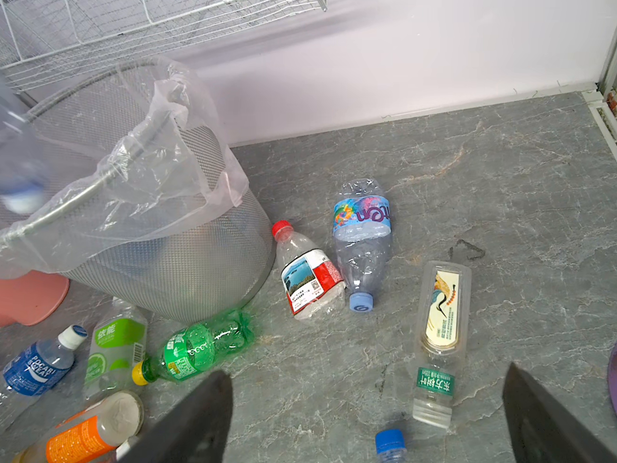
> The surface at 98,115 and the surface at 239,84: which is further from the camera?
Looks like the surface at 239,84.
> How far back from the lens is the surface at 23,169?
I'd estimate 0.463 m.
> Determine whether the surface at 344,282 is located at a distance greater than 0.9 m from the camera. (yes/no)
no
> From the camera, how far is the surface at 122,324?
0.544 m from the camera.
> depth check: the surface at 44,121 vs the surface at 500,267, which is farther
The surface at 44,121 is further away.
